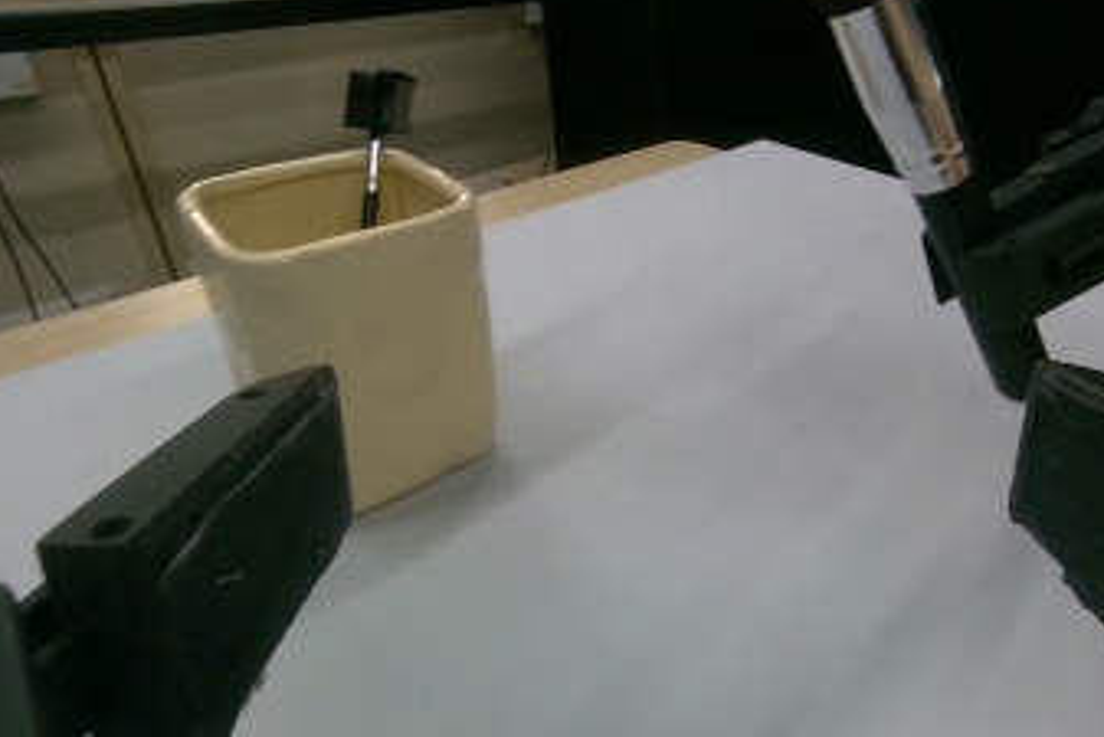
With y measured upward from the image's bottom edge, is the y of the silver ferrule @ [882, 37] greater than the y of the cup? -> yes
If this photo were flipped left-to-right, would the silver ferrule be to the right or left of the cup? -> left
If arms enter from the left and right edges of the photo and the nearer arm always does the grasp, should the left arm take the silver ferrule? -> no
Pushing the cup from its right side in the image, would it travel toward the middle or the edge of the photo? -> the edge
